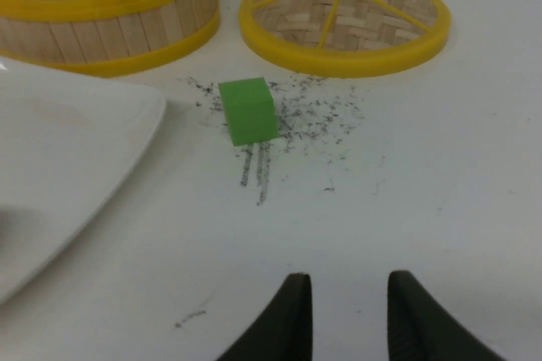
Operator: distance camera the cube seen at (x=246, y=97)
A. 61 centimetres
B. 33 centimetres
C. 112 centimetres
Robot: B.
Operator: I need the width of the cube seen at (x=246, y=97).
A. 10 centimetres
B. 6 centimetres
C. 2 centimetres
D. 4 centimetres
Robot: D.
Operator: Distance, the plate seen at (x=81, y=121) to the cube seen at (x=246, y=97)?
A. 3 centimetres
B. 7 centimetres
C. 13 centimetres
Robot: C.
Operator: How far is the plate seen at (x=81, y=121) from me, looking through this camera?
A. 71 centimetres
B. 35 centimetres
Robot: B.
